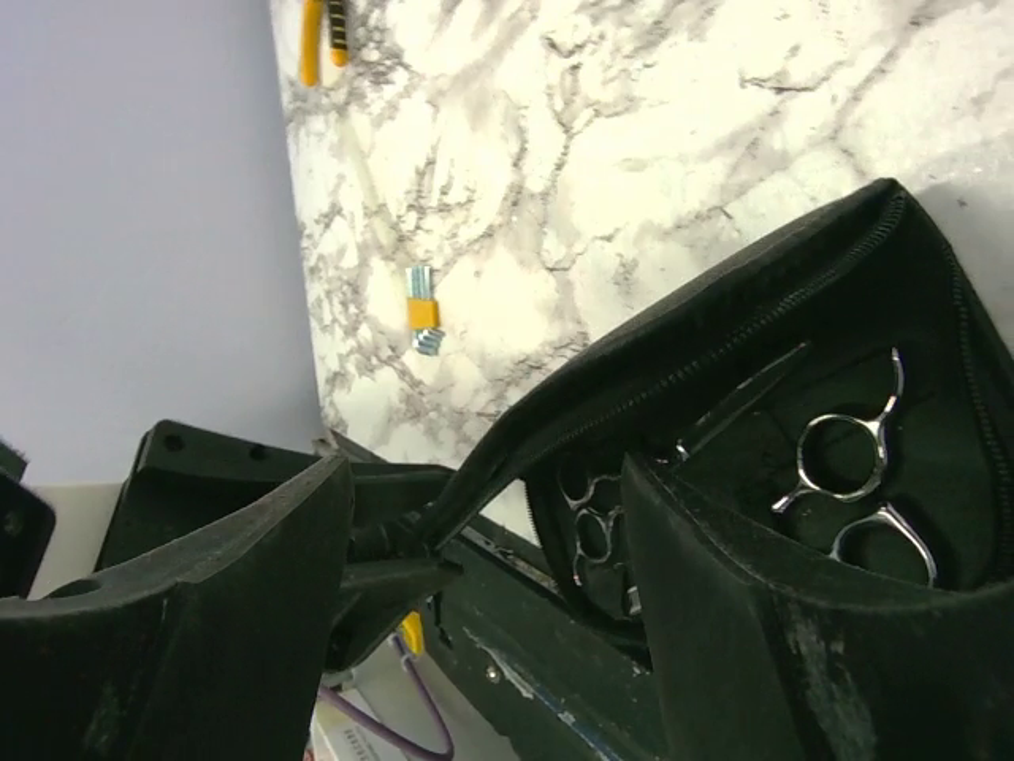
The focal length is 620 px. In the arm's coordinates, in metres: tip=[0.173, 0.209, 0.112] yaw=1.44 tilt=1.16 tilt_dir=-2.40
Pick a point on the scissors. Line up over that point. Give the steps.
Scissors: at (875, 428)
Where the gripper would land: (747, 411)
Gap right in the image ≈ 0.039 m
Gap up in the image ≈ 0.003 m
Image right, in the arm's axes = (cos(yaw), sin(yaw)) = (cos(1.44), sin(1.44)) = (0.130, 0.991)
Image up, in the arm's axes = (-sin(yaw), cos(yaw)) = (-0.991, 0.130)
Move = gap right × image right + gap up × image up = 0.039 × (0.130, 0.991) + 0.003 × (-0.991, 0.130) = (0.002, 0.039) m
New position = tip + move = (0.173, 0.209) + (0.002, 0.039) = (0.175, 0.248) m
Distance to move = √(0.002² + 0.039²) = 0.039 m
Already lined up (within 0.02 m)? 0.039 ≥ 0.02, so no
